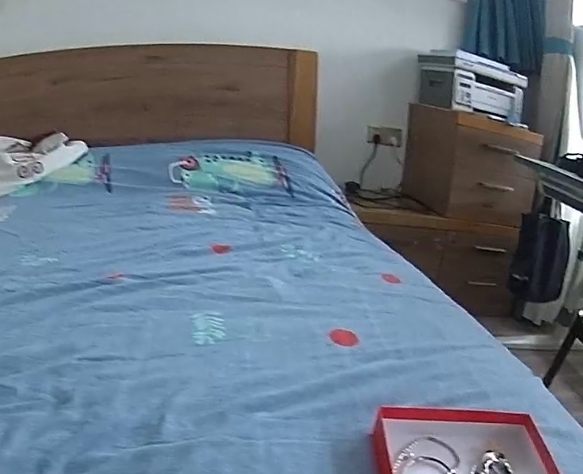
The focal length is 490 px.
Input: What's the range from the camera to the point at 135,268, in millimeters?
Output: 869
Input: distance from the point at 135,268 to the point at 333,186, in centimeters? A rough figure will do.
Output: 96
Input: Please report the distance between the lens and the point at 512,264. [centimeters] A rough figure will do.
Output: 186
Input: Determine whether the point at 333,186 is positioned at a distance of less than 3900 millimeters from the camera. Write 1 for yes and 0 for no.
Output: 1
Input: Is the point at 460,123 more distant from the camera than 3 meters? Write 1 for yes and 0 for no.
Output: 0
